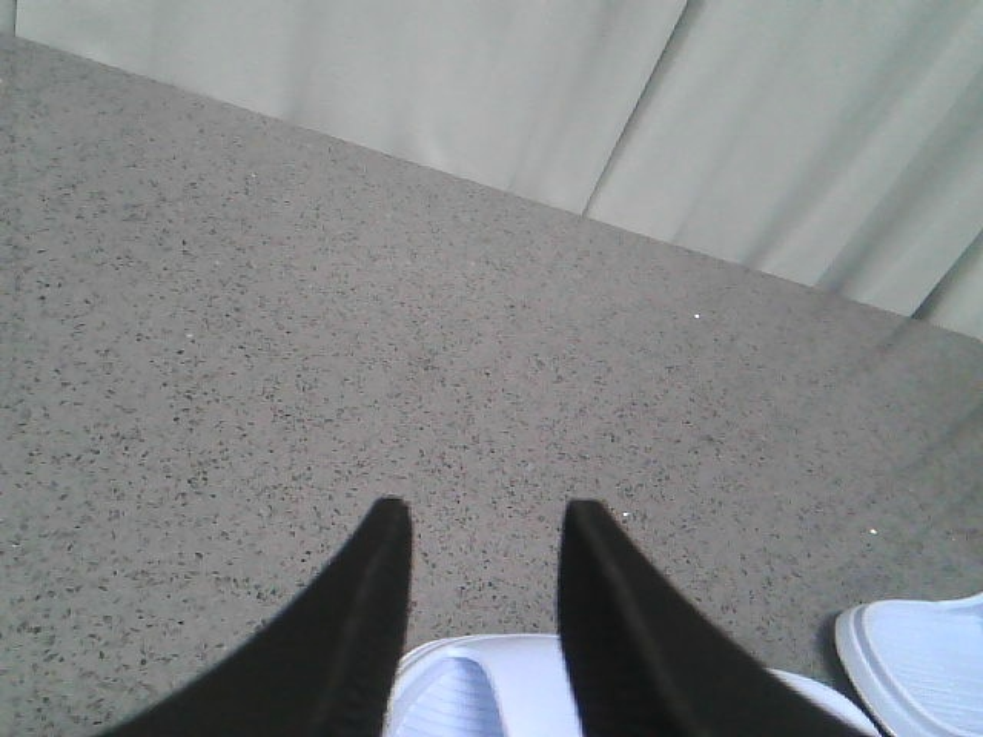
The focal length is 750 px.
**Question:** Find the depth of the slipper at pixel column 910, row 653.
A) 38 centimetres B) 21 centimetres
**Answer:** A) 38 centimetres

**Question:** Which way, and how far, should the hand shift sideways to be centered on the slipper at pixel column 910, row 653?
A) right 21 centimetres B) left 21 centimetres
**Answer:** A) right 21 centimetres

**Question:** Which vertical adjustment, up or down in the camera picture, aims the jaws straight at the slipper at pixel column 910, row 653?
A) up B) down
**Answer:** B) down

